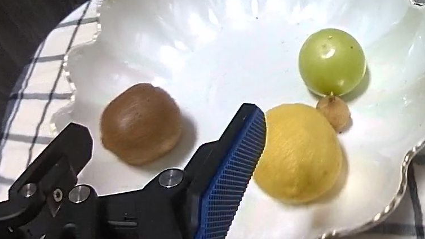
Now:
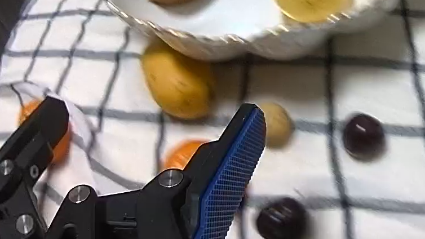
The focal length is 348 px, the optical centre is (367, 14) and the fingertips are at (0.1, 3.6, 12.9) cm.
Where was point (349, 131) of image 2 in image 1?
out of view
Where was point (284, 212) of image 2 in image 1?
out of view
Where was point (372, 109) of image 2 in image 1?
out of view
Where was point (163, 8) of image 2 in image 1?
[134, 168]
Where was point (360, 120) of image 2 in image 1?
out of view
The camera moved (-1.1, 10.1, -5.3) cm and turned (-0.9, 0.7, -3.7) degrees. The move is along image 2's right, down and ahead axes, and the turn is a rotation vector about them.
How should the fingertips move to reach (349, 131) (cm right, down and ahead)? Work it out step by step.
In image 1: out of view, so can't triangulate
Estimated depth ≈ 19.5 cm
Right of the camera ≈ -1.0 cm
Down from the camera ≈ 6.8 cm
Offset = (right, down, depth) − fingertips = (-1.0, 6.8, 19.5) − (0.1, 3.6, 12.9) = (-1.1, 3.2, 6.6) cm
Would the fingertips close on that exact spot? no
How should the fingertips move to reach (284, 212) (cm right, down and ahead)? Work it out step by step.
In image 1: out of view, so can't triangulate
Estimated depth ≈ 15.7 cm
Right of the camera ≈ -4.3 cm
Down from the camera ≈ 10.3 cm
Offset = (right, down, depth) − fingertips = (-4.3, 10.3, 15.7) − (0.1, 3.6, 12.9) = (-4.4, 6.7, 2.8) cm
Would the fingertips close on that exact spot? no
